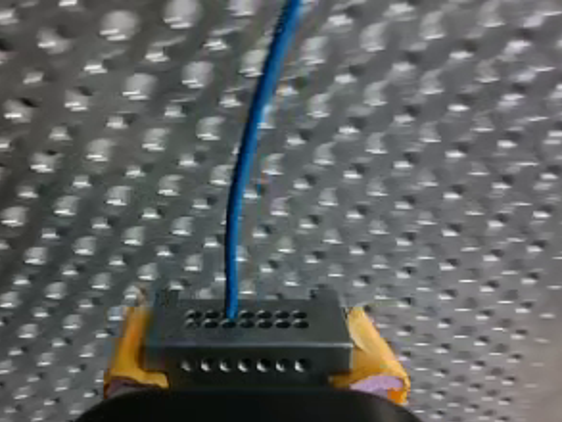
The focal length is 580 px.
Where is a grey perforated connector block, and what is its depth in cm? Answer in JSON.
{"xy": [282, 346], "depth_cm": 11.1}
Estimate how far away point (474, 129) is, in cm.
21.6
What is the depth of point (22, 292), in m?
0.241
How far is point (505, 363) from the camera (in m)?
0.312
